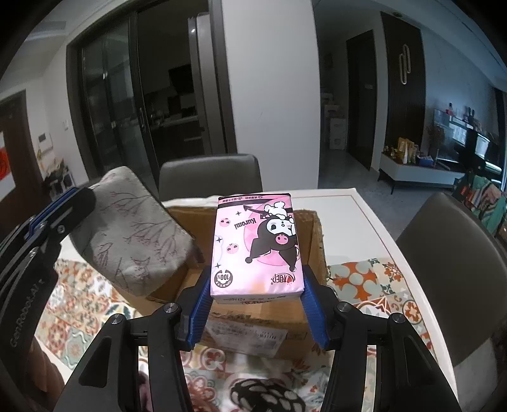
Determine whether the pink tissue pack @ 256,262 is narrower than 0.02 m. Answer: No.
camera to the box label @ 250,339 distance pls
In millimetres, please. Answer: 161 mm.
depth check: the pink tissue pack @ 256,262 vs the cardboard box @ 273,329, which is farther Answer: The cardboard box.
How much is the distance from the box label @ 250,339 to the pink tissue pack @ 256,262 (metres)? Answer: 0.108 m.
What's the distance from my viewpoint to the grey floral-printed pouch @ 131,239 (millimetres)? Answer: 115 mm.
